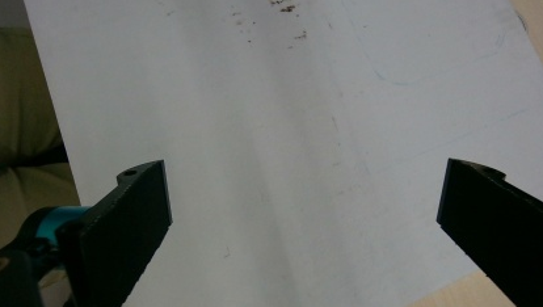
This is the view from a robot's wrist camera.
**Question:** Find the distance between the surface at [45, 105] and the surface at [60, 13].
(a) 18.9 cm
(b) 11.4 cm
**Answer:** (a)

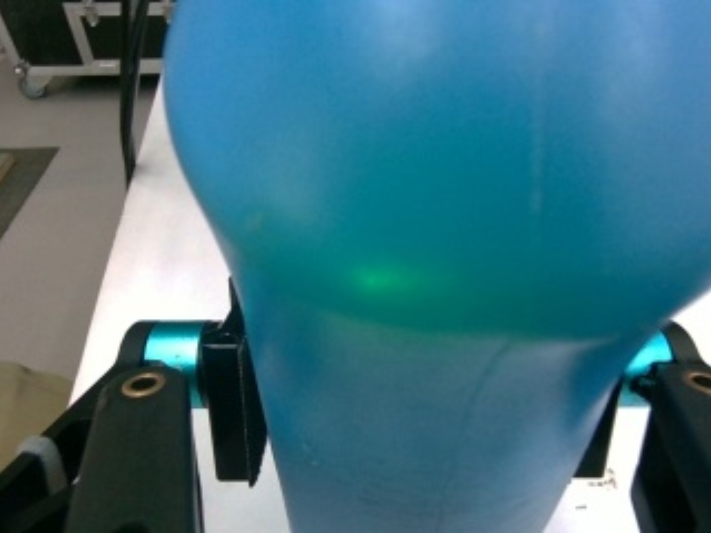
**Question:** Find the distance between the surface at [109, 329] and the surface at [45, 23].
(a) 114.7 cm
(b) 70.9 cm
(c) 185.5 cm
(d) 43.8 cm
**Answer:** (c)

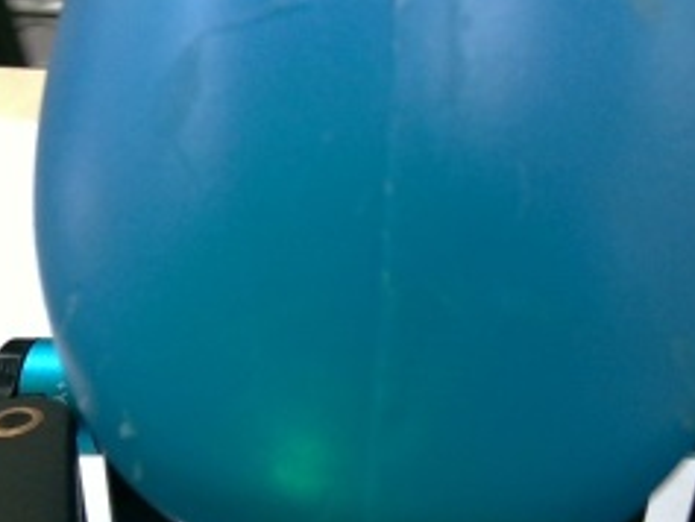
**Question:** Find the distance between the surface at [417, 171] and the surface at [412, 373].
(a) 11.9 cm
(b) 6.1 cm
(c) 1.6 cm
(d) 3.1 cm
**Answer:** (c)

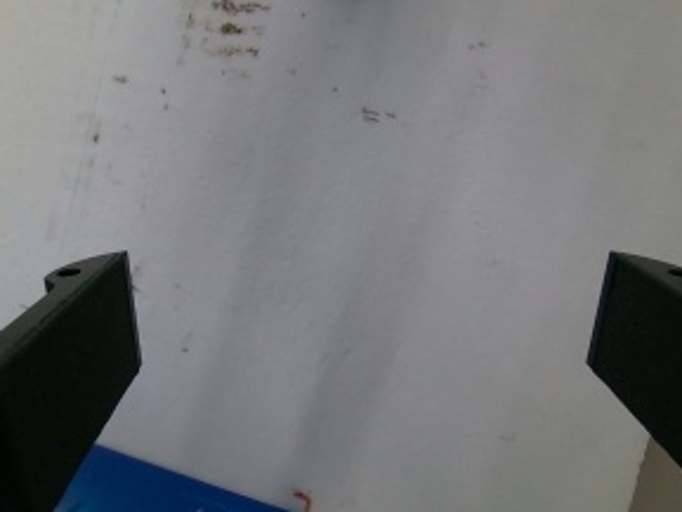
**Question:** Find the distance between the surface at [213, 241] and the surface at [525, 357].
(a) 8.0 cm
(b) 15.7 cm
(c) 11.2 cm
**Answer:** (b)

